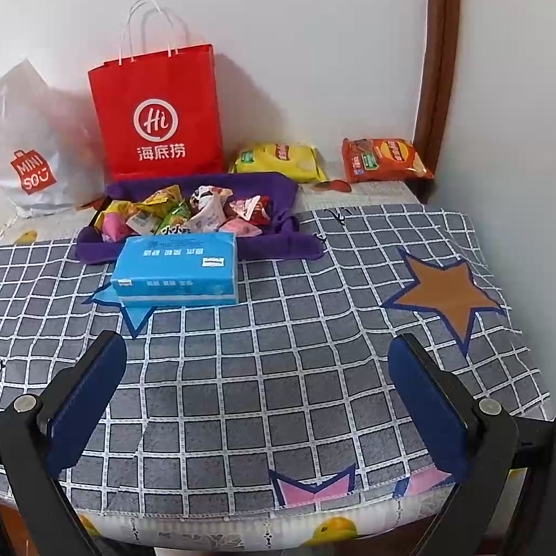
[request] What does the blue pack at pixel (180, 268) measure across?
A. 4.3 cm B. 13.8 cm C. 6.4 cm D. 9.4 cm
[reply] D. 9.4 cm
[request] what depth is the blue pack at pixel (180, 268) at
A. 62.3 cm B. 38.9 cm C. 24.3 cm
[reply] B. 38.9 cm
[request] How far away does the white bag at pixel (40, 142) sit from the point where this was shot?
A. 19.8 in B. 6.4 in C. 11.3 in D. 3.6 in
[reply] A. 19.8 in
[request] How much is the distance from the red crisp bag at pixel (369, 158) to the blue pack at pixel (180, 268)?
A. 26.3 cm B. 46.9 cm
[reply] B. 46.9 cm
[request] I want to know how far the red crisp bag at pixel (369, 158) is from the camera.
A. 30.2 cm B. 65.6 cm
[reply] B. 65.6 cm
